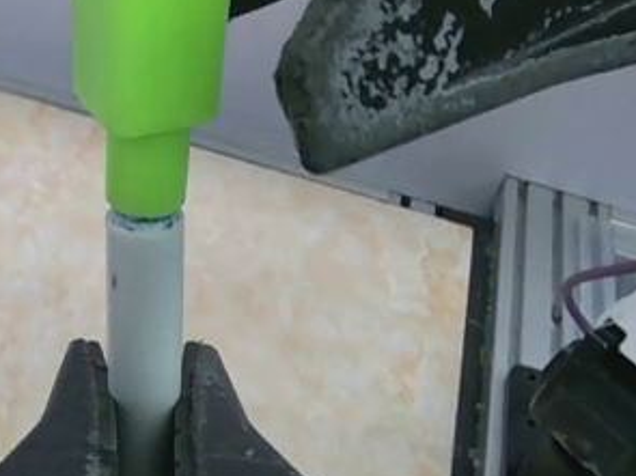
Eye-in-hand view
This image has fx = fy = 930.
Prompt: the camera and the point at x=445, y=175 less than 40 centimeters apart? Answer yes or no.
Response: no

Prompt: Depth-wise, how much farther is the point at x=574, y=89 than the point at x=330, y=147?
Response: Close to 68.9 centimeters.

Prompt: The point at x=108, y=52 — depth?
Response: Estimated at 8.6 centimeters.

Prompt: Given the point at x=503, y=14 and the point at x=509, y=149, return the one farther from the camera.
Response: It's the point at x=509, y=149.

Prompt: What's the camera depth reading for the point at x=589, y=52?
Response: Around 9.8 centimeters.

